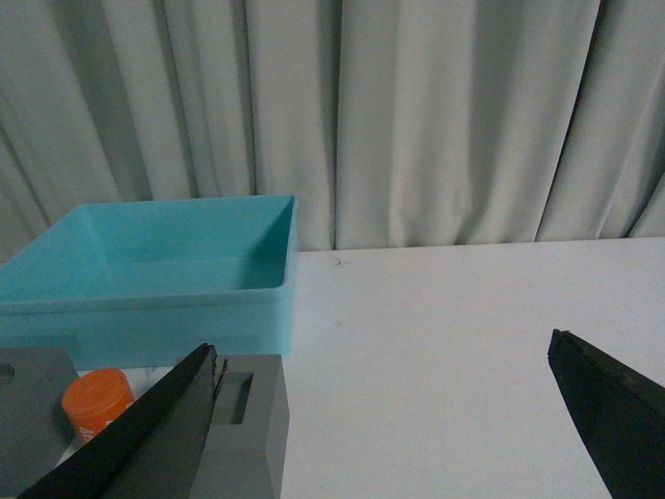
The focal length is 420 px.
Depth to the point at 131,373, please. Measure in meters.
~0.444 meters

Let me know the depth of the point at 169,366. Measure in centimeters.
~45.1 centimeters

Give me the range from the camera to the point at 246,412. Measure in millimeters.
~303 millimeters

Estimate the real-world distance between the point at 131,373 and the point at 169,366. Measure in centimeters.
~4.0 centimeters

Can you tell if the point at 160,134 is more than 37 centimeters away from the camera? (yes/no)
Yes

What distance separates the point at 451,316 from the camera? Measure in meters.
~0.513 meters

